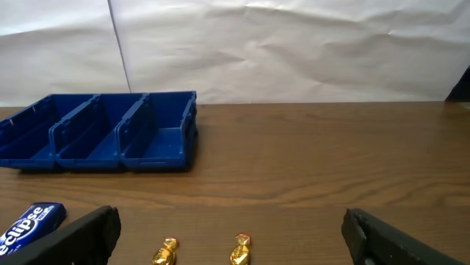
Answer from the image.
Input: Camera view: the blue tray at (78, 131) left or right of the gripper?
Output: left
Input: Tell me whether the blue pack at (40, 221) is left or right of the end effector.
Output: left
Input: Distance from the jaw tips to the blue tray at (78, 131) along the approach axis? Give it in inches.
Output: 11.2 in
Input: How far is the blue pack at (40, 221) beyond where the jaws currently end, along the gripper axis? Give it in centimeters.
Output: 12.0 cm
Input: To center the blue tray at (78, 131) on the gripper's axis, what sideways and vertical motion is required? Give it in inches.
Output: left 10.6 in and down 4.5 in
